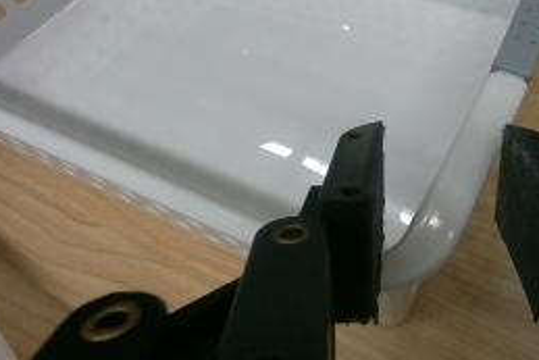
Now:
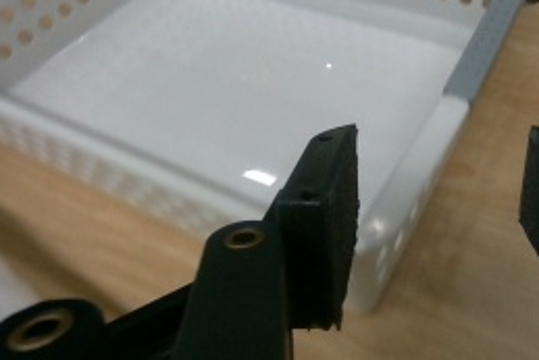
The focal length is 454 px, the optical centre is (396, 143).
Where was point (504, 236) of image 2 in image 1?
out of view
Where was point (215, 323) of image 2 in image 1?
on the gripper
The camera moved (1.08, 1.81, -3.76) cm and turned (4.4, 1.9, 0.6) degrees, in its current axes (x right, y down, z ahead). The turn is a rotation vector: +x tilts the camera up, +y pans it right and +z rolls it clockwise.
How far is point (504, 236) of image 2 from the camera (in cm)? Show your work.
In image 1: out of view, so can't triangulate
Depth by eye ≈ 20.7 cm
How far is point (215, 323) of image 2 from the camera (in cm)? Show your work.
In image 1: it moves with the camera, so can't triangulate
Depth by eye ≈ 5.3 cm
